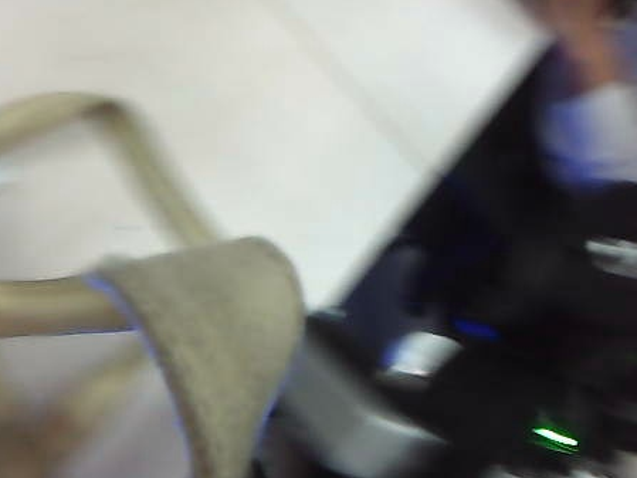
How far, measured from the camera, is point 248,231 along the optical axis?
48.3 centimetres

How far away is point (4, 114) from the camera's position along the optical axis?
16.11 inches

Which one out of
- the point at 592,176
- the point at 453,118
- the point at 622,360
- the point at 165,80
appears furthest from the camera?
the point at 592,176

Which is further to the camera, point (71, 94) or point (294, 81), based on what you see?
point (294, 81)

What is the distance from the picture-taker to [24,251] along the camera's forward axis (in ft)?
1.332

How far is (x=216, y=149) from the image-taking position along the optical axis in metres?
0.486

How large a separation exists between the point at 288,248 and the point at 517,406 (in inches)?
10.20

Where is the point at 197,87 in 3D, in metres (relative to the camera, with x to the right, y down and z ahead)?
(-0.093, -0.117, 0.491)

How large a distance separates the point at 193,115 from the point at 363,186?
6.08 inches

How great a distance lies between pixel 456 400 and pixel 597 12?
1.799 ft

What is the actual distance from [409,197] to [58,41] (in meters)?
0.306

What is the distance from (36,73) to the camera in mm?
434

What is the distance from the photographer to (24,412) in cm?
38.0

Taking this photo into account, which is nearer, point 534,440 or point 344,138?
point 534,440

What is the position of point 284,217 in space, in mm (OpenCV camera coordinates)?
(-27, -17, 501)

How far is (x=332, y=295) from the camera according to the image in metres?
0.505

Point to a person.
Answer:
(626, 40)

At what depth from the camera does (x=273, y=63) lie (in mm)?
528
